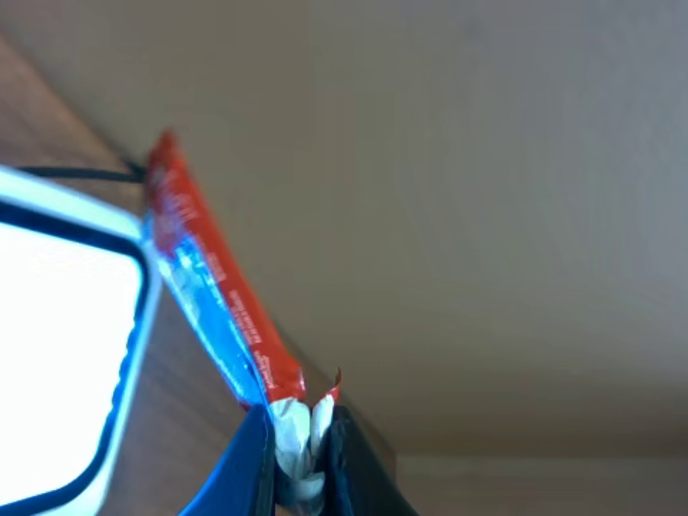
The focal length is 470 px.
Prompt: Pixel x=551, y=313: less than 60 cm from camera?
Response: Yes

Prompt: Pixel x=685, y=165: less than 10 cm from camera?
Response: No

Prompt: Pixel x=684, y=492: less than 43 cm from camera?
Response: No

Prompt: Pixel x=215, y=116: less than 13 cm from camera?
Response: No

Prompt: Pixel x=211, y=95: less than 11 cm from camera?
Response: No

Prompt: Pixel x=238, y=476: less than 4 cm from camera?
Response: No

